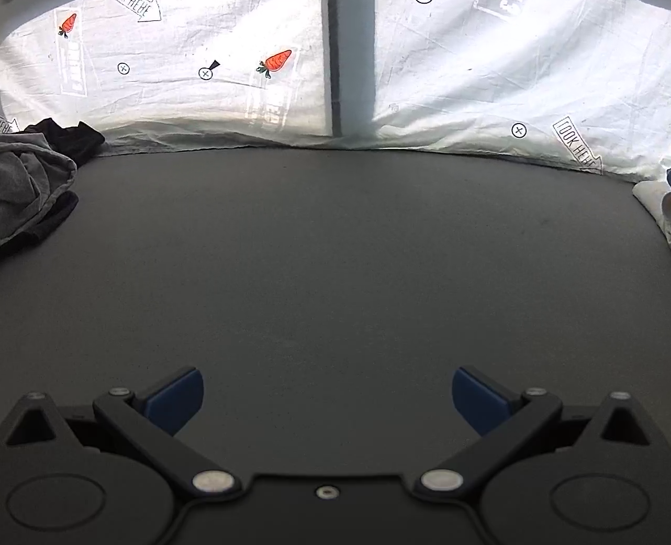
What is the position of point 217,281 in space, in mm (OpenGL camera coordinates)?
(-130, -10, -418)

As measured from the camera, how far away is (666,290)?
383mm

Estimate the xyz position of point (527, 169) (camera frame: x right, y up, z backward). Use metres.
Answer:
(0.339, 0.180, -0.610)

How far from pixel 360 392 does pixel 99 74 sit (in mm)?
809

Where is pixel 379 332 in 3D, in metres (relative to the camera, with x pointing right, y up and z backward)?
(0.041, -0.056, -0.358)

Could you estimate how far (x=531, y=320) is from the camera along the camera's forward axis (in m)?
0.365

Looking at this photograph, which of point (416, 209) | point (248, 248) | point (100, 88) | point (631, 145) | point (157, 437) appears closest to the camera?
point (157, 437)

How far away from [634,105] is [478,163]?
0.353 metres

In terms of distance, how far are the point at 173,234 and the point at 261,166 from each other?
20.4 centimetres

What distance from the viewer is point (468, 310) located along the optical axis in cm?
37.9

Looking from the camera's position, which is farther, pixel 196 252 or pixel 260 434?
pixel 196 252

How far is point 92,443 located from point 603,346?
1.397 feet

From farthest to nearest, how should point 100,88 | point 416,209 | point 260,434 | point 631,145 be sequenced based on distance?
1. point 100,88
2. point 631,145
3. point 416,209
4. point 260,434

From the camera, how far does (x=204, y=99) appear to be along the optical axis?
0.673m

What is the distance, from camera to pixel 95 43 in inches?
22.87

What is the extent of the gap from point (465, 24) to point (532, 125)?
226mm

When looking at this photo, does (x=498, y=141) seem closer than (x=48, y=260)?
No

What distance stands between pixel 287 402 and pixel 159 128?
675 mm

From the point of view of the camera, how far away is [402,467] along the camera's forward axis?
262 mm

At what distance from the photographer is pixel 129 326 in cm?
37.2

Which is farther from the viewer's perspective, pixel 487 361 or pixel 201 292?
pixel 201 292

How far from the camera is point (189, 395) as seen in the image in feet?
0.374

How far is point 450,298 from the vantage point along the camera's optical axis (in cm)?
39.3
